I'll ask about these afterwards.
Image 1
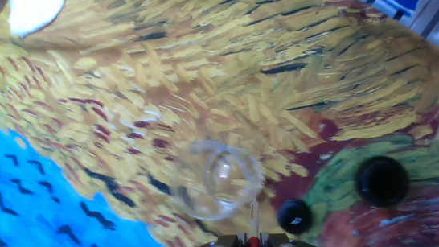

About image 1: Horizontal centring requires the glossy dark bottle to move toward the left.
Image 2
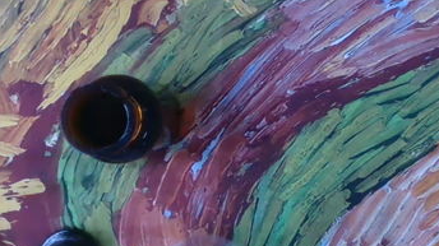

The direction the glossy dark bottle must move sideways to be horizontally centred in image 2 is right.
